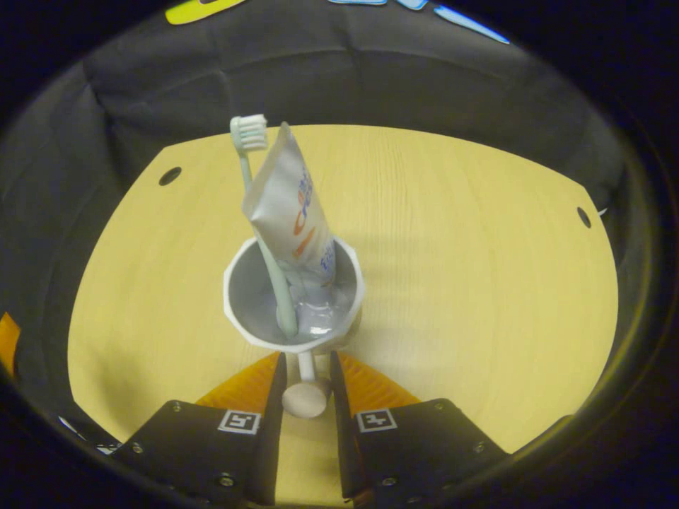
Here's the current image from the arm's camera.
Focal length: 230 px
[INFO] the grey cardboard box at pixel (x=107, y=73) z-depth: No grey cardboard box visible.
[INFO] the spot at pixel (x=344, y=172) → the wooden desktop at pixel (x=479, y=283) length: 22.6 cm.
